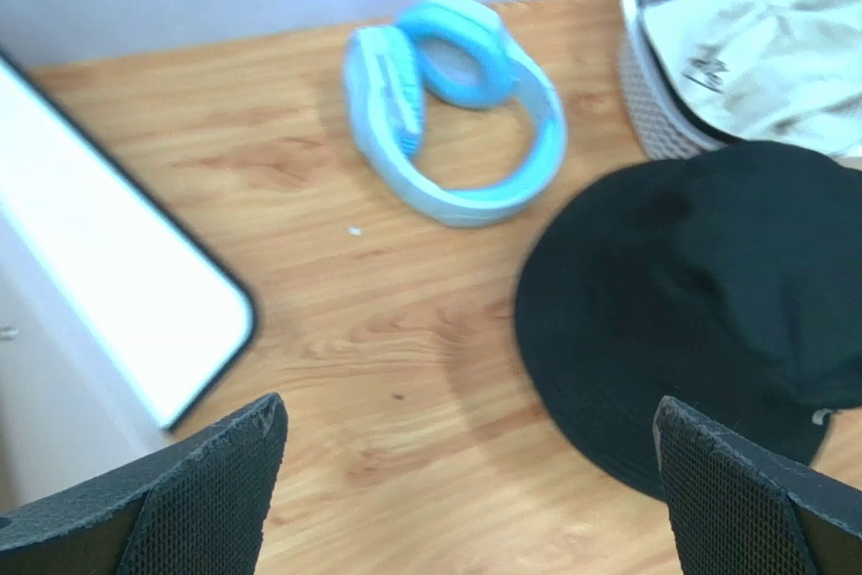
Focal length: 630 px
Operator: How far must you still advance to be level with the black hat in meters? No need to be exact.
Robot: roughly 0.14 m
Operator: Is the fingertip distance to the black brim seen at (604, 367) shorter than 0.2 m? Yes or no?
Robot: no
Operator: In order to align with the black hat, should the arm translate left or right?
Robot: right
